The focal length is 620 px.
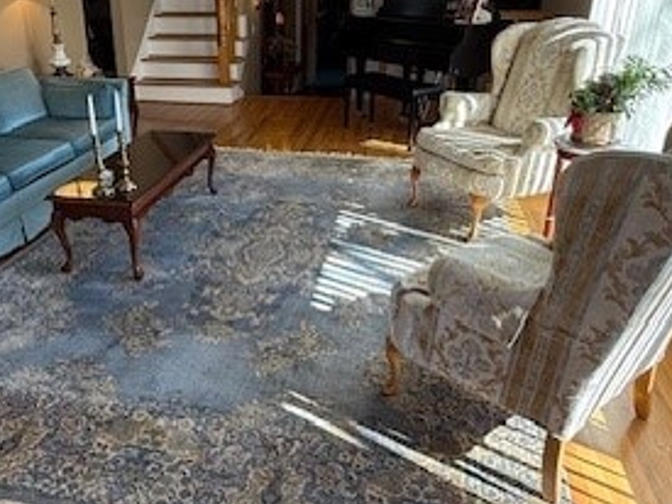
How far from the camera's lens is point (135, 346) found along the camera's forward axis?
2400 millimetres

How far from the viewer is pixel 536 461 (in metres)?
2.01

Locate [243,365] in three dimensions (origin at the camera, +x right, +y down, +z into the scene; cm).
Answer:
(-37, 42, 233)

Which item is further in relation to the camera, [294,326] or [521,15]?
[521,15]

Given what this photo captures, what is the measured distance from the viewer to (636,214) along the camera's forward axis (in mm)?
1490

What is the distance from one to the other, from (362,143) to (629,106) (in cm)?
237

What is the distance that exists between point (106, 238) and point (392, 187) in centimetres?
187

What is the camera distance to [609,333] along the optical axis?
1612mm

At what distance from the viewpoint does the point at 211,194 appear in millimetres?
3894

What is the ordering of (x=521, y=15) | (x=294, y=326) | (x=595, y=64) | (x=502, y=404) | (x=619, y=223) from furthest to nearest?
(x=521, y=15), (x=595, y=64), (x=294, y=326), (x=502, y=404), (x=619, y=223)

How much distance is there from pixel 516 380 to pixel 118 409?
1283mm

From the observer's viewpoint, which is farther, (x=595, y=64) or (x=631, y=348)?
(x=595, y=64)

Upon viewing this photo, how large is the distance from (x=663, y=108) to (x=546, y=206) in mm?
862

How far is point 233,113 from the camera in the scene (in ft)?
19.7

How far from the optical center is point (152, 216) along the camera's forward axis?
11.7 ft

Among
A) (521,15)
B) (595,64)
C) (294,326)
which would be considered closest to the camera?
(294,326)

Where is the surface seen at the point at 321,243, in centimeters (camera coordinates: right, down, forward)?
(-11, -5, 331)

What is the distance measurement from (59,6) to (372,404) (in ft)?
14.1

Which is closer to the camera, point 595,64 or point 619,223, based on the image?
point 619,223

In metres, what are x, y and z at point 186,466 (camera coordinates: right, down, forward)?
(-0.47, 0.65, 1.86)

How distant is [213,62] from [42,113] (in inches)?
108

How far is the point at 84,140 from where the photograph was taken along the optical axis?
142 inches

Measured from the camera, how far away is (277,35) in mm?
7398
